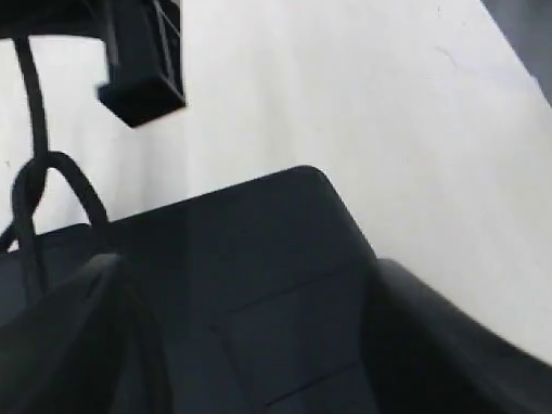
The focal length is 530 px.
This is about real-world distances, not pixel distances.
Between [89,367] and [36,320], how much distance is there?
0.015 m

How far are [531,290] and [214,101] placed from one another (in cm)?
23.0

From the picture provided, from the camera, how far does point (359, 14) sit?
444 mm

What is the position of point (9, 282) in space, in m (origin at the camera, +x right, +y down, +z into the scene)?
(-0.099, 0.028, 0.197)

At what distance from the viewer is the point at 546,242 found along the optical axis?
1.120ft

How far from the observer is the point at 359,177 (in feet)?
1.142

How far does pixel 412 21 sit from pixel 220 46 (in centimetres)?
16.9

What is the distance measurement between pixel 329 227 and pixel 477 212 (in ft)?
0.478

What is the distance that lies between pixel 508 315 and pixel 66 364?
281 mm

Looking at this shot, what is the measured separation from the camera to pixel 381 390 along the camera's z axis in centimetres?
11.1

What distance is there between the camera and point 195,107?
1.180ft

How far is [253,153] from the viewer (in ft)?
1.134

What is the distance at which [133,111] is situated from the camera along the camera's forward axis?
142mm

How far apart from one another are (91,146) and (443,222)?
22.3cm

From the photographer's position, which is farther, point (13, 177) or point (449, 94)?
point (449, 94)

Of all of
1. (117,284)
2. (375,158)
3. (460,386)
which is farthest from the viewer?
(375,158)

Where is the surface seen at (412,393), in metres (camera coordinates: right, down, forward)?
(0.023, 0.031, 0.094)

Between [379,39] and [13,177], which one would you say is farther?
[379,39]

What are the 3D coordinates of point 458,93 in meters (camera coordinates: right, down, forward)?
(0.137, -0.086, 0.407)

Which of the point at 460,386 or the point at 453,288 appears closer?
the point at 460,386

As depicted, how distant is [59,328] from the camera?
8.1 cm

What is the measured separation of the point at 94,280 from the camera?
9.8cm

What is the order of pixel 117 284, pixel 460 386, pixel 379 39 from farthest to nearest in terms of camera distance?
1. pixel 379 39
2. pixel 117 284
3. pixel 460 386
